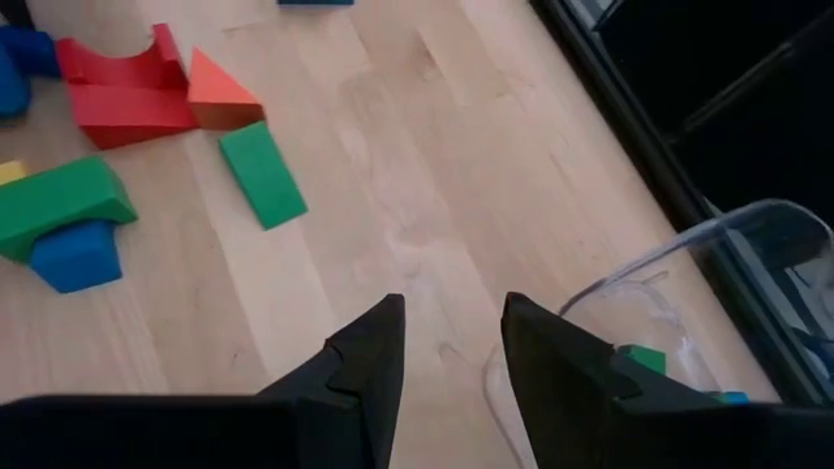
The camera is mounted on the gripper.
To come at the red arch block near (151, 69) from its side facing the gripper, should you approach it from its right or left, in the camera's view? right
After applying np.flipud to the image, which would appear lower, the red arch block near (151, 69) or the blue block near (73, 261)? the red arch block
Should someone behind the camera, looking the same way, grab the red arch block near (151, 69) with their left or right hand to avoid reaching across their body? left
